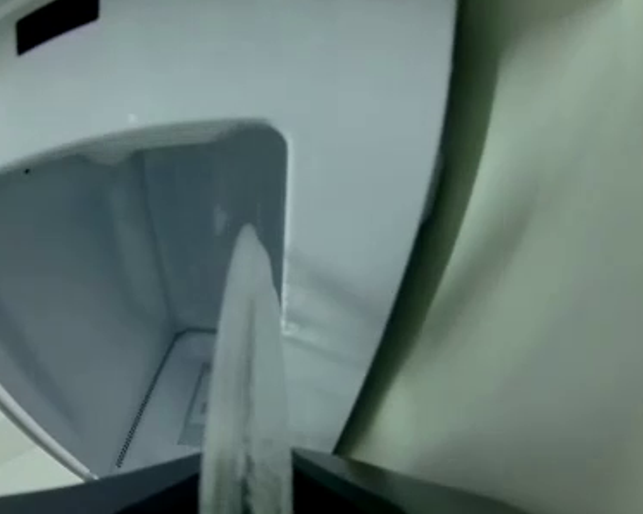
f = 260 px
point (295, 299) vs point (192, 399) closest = Point (295, 299).
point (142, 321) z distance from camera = 262mm.
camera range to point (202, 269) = 326mm.
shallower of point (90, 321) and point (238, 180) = Point (90, 321).
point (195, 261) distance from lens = 317mm.
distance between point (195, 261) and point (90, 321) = 161mm.
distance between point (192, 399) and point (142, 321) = 127mm.
